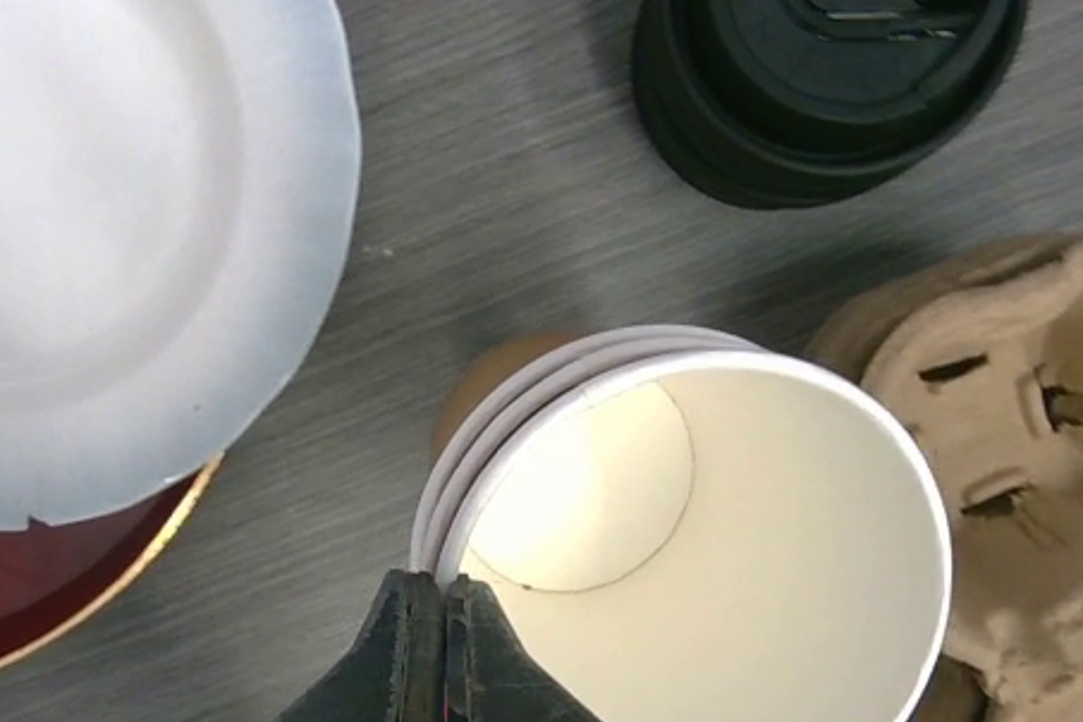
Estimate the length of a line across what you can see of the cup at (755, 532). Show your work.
Real size ≈ 8.5 cm
Opposite edges: (420, 524), (948, 537)
Apparent size = √((948 - 420)² + (537 - 524)²) = 528 px
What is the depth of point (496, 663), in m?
0.102
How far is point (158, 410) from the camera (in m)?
0.261
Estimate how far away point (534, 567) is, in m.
0.213
